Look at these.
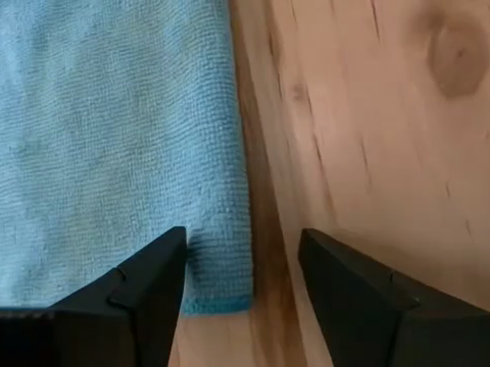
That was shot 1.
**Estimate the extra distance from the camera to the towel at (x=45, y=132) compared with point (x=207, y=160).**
0.022m

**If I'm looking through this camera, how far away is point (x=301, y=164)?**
0.111m

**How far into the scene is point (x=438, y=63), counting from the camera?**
0.106m

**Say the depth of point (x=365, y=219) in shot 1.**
0.104m

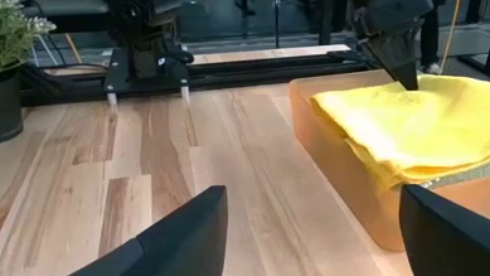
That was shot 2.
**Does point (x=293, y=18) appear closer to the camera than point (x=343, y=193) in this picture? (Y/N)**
N

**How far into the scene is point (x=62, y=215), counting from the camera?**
0.393m

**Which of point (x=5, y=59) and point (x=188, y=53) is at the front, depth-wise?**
point (x=5, y=59)

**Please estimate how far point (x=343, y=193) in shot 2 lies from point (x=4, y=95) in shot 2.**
0.393m

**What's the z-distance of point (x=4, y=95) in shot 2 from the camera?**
0.487m

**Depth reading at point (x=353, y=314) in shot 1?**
0.076m

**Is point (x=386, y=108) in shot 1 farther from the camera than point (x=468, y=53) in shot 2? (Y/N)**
N

